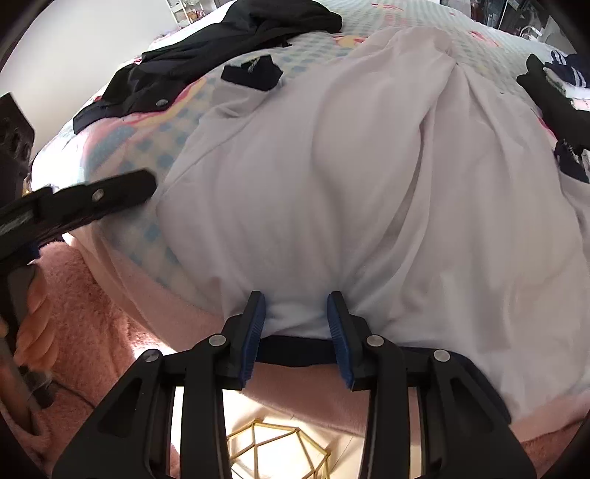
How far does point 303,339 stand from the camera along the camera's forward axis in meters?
0.11

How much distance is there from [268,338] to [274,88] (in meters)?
0.18

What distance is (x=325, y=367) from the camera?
0.334ft

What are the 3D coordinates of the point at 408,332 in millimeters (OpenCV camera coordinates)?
(58, 47, 97)

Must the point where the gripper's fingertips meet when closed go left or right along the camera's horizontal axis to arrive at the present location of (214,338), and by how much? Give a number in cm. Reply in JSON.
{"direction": "left", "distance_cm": 3.1}

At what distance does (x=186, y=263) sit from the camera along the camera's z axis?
12.3 centimetres

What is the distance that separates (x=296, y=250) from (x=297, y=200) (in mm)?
25

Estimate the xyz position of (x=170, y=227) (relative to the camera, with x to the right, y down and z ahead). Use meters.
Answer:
(-0.078, -0.008, 0.130)

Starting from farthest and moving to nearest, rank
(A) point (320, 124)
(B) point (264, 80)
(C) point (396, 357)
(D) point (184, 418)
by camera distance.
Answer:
1. (B) point (264, 80)
2. (A) point (320, 124)
3. (C) point (396, 357)
4. (D) point (184, 418)

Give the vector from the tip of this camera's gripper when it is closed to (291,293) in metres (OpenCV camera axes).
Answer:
(-0.002, -0.009, -0.013)

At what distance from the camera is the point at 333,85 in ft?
0.41

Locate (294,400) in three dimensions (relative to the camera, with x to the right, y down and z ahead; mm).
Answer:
(1, 89, 103)

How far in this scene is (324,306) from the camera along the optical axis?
0.375 feet

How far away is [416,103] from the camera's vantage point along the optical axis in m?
0.11

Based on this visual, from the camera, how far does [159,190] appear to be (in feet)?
0.49

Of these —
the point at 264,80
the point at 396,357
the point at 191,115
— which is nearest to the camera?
the point at 396,357

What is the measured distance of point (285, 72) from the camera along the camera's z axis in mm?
194

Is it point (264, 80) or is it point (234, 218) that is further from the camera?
point (264, 80)

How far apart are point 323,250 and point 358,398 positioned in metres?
0.08

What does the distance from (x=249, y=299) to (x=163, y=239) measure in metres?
0.07

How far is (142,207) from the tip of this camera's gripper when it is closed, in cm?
13.3

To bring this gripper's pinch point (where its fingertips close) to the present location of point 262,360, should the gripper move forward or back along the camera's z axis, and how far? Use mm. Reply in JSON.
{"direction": "back", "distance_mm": 23}

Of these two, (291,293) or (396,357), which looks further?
(291,293)

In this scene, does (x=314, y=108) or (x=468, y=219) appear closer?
(x=468, y=219)

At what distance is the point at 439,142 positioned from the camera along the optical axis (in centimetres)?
11.0

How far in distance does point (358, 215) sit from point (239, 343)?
7.7cm

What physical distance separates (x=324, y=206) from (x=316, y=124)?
0.05m
